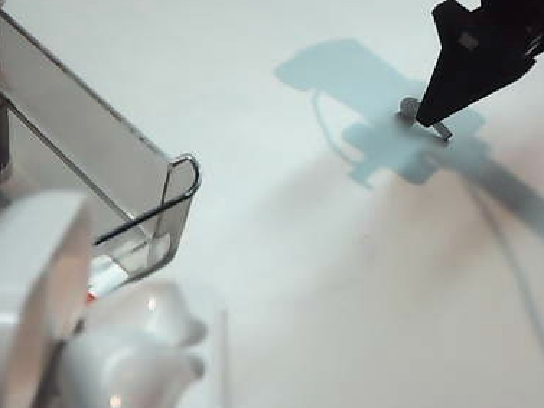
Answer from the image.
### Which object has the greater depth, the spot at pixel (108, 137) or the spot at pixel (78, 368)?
the spot at pixel (108, 137)

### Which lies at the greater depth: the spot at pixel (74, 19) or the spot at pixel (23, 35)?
the spot at pixel (74, 19)

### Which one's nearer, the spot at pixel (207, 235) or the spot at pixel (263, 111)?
the spot at pixel (207, 235)

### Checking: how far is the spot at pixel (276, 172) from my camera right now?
~400 millimetres

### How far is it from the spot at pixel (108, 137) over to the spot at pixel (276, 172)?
~158 millimetres

